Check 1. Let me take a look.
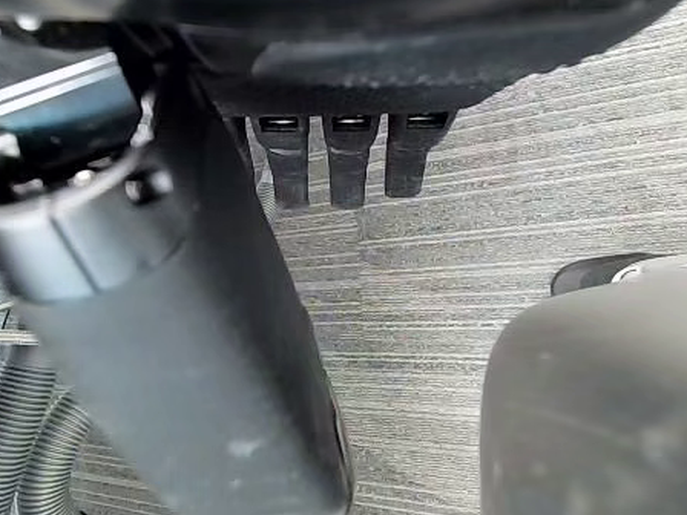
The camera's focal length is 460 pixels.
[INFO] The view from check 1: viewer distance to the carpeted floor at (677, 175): 549 millimetres
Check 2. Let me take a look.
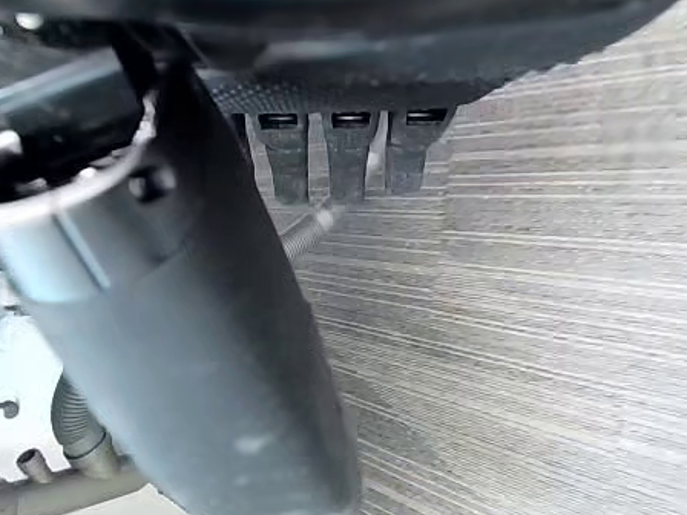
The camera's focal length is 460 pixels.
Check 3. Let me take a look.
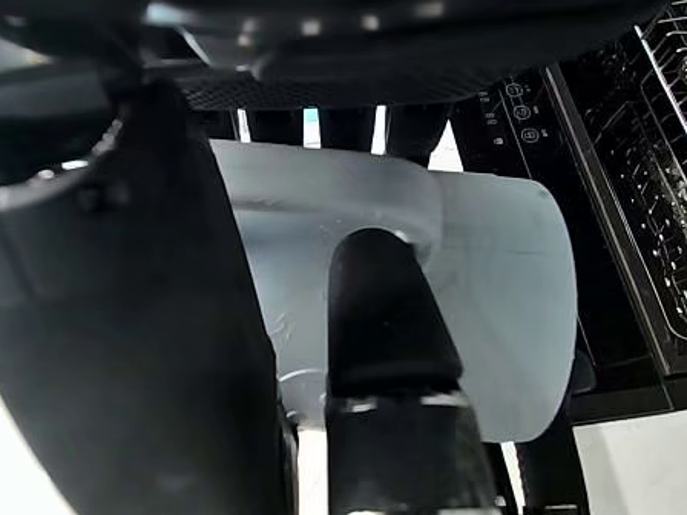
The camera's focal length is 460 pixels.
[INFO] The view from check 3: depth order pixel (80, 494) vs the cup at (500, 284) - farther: the cup at (500, 284)
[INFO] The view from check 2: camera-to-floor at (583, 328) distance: 577 millimetres
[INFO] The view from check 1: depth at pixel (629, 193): 566 millimetres
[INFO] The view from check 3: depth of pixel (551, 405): 105 millimetres
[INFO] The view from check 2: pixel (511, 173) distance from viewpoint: 634 millimetres
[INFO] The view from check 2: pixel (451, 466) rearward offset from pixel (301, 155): 529 millimetres
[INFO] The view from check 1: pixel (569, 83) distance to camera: 589 millimetres
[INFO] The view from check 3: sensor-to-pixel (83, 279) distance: 48 millimetres
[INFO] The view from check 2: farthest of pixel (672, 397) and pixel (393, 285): pixel (393, 285)
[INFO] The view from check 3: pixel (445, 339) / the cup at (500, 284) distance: 35 millimetres
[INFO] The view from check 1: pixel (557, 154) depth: 592 millimetres
